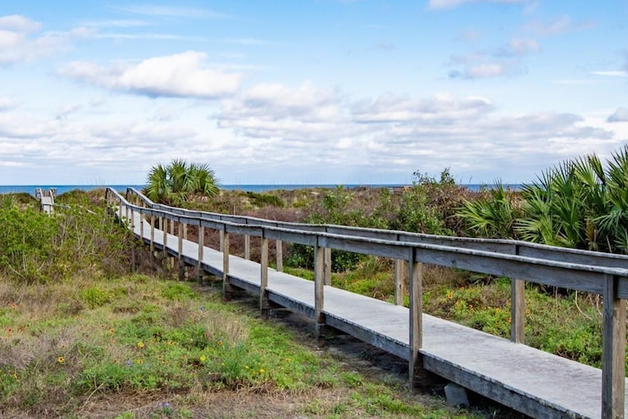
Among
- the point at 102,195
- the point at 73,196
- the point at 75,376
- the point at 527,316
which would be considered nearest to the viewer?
the point at 75,376

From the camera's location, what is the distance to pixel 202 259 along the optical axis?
1407 centimetres

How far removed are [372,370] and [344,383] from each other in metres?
0.71

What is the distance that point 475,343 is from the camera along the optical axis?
695cm

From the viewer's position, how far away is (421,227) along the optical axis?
49.2 feet

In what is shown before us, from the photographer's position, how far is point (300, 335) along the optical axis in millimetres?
9243

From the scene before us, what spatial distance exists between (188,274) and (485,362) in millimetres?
10303

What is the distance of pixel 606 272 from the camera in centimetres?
450

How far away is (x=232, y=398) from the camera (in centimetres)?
607

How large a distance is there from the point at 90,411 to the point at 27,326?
12.7 ft

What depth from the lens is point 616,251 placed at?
36.1 ft

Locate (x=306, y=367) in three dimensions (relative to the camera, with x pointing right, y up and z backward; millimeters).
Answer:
(-81, -1572, -7268)

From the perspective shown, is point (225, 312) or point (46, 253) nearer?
point (225, 312)

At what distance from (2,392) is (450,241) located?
19.5 ft

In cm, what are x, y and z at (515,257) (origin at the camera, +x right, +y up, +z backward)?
(155, -38, -570)

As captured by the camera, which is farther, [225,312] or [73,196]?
[73,196]

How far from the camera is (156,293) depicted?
12.3m

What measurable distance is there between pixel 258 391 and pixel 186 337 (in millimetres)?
2024

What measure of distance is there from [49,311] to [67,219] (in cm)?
488

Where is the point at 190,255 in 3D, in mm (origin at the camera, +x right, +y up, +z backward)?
(-2551, -948, -15121)

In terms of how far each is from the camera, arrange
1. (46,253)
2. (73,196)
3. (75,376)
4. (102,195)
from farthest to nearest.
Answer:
(102,195)
(73,196)
(46,253)
(75,376)

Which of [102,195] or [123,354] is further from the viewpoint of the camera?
[102,195]

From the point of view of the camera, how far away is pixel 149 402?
5967 mm
